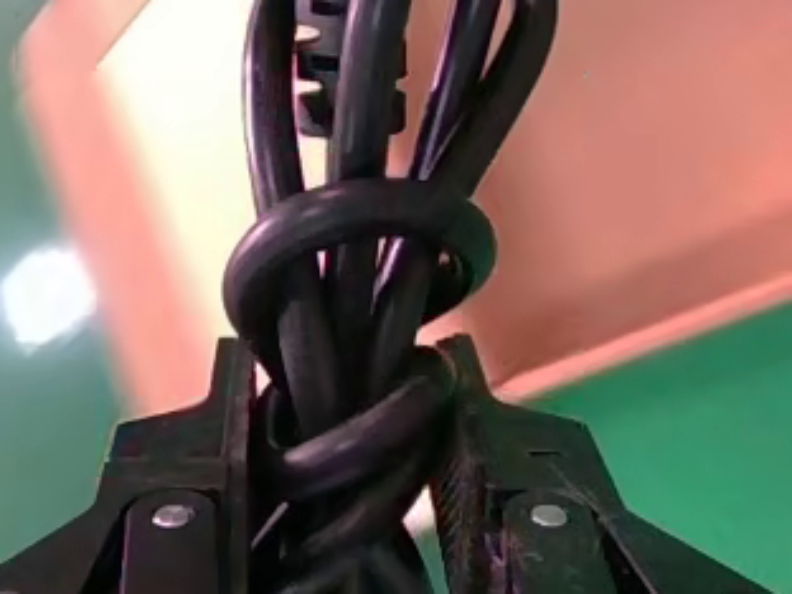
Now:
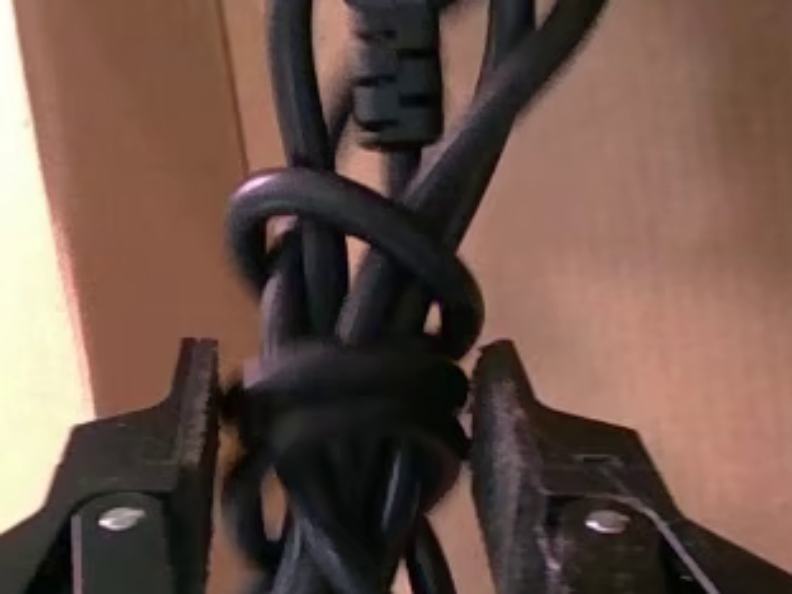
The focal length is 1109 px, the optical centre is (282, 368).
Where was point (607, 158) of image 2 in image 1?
out of view
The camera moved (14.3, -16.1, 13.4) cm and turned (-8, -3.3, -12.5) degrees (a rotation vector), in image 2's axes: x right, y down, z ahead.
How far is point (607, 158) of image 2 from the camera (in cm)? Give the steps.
In image 1: out of view, so can't triangulate
Estimated depth ~ 20.2 cm
